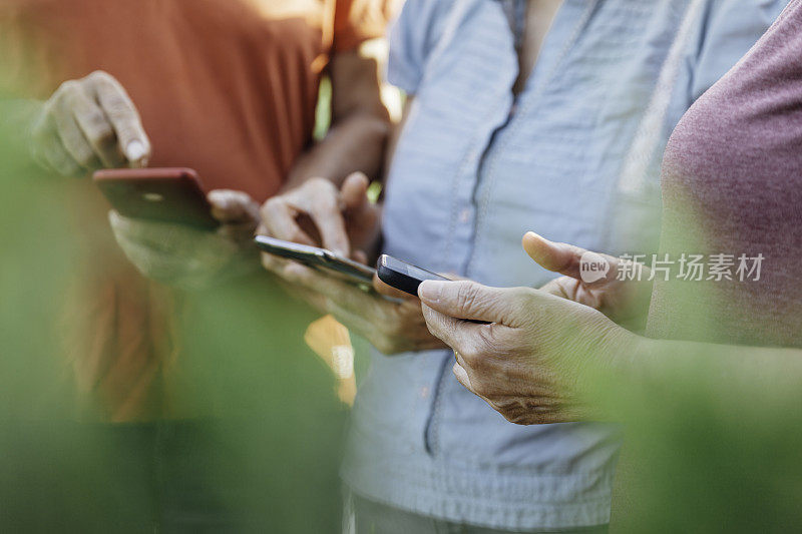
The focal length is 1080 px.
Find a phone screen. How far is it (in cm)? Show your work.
Position in the image: (318, 259)
Edges: (255, 238), (372, 277)
Size in the image = √((372 − 255)² + (277 − 238)²) = 123 px
Actual size ≈ 11.4 cm
Depth = focal length × actual size / size in the image = 1080 × 11.4 / 123 = 100.1 cm
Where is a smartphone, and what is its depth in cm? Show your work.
Position in the image: (157, 195)
Edges: (92, 178), (211, 208)
Size in the image = √((211 − 92)² + (208 − 178)²) = 123 px
Actual size ≈ 11.9 cm
Depth = focal length × actual size / size in the image = 1080 × 11.9 / 123 = 104.5 cm
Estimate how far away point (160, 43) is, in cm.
115.3
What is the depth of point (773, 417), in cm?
77.4
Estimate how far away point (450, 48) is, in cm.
112.1
